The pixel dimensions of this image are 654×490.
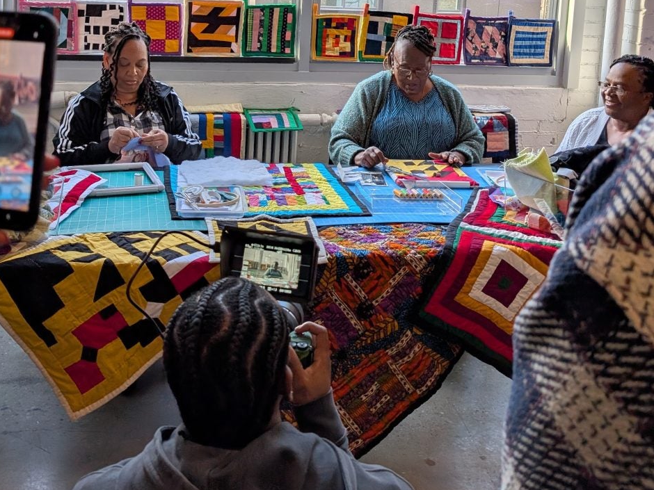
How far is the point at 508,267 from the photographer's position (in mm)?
2592

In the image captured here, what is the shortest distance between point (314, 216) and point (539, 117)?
290 centimetres

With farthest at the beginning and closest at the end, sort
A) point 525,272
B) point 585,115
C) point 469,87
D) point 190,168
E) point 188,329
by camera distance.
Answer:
point 469,87 → point 585,115 → point 190,168 → point 525,272 → point 188,329

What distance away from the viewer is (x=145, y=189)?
3.02 meters

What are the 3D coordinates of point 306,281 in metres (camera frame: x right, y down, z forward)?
(-0.05, 0.08, 2.05)

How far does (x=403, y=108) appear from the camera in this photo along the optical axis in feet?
13.8

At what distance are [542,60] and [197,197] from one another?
3228 mm

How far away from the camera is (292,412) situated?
2.59 meters

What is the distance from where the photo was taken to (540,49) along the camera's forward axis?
544cm

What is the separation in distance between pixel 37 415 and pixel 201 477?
2.08 meters

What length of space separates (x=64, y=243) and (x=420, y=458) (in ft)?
4.34

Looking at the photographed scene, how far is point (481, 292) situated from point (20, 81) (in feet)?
5.53

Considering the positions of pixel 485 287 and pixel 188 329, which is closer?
pixel 188 329

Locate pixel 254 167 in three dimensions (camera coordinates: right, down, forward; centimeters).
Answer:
(-26, -29, 334)

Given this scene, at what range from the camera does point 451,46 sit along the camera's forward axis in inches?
207

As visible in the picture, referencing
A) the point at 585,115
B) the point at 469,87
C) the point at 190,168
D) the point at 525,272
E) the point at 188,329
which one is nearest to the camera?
the point at 188,329

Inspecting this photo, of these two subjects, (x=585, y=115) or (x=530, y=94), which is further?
(x=530, y=94)

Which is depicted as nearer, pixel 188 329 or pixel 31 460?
pixel 188 329

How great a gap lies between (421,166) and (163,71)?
1857 mm

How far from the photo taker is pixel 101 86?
3832 millimetres

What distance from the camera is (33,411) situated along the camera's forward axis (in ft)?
10.3

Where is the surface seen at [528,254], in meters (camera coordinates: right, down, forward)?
(0.57, 0.03, 2.59)

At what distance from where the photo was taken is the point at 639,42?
4.96m
